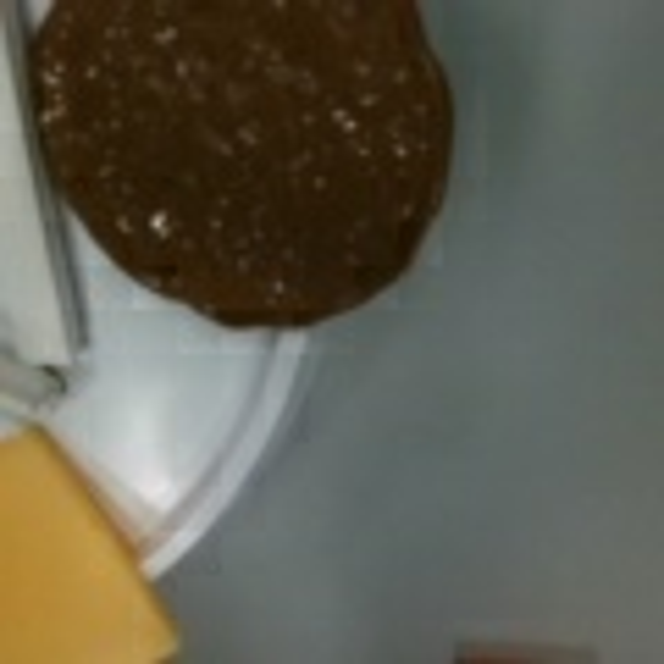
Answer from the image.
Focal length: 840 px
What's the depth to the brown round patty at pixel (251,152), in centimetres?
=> Approximately 14.2 cm.
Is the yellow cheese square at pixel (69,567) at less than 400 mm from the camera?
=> yep
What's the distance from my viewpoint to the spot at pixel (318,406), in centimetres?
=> Looks like 28.4 cm.
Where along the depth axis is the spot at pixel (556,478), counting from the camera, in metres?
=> I'd estimate 0.282 m.
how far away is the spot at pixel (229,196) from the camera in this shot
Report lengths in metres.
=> The camera is 0.147 m from the spot at pixel (229,196).
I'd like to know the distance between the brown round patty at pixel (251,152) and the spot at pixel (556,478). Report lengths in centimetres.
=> roughly 18.0 cm
